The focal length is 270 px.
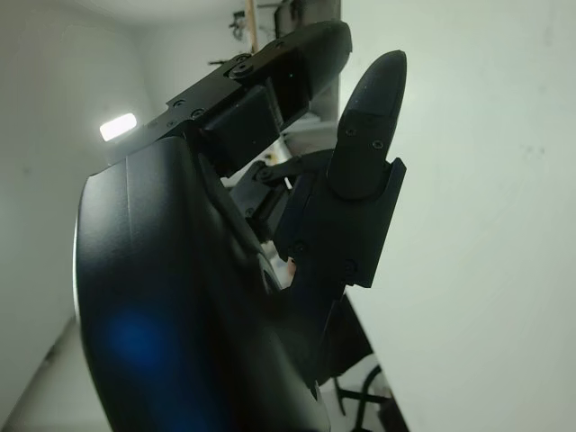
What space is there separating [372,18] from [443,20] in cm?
15.7

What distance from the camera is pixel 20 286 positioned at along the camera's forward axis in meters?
2.072

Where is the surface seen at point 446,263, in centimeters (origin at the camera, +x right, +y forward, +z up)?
(18.0, 29.0, -5.9)

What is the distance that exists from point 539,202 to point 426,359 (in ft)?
0.898

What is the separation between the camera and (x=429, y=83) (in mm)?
276

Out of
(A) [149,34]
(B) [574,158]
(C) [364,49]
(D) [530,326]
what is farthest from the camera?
(A) [149,34]

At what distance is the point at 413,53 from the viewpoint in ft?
0.968

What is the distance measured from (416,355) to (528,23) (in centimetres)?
40.0

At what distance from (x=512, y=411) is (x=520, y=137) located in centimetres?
23.1

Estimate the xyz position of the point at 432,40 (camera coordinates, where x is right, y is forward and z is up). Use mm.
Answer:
(150, 263, 167)

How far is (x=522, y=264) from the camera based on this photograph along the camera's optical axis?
0.660ft

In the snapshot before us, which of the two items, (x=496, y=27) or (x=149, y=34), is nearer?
(x=496, y=27)

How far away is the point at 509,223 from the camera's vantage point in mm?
207

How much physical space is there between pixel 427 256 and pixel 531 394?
0.151 m

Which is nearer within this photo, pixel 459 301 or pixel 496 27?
pixel 496 27

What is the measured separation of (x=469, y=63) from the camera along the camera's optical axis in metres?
0.223

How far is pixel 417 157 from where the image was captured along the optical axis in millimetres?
316

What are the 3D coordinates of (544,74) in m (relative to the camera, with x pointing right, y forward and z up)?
(0.167, 0.164, 0.086)

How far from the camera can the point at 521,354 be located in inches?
8.25

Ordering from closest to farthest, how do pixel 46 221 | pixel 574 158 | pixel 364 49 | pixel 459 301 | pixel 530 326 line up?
pixel 574 158 < pixel 530 326 < pixel 459 301 < pixel 364 49 < pixel 46 221

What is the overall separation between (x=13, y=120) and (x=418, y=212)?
2802 millimetres

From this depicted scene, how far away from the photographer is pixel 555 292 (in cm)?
17.8

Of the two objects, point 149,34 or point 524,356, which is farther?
point 149,34
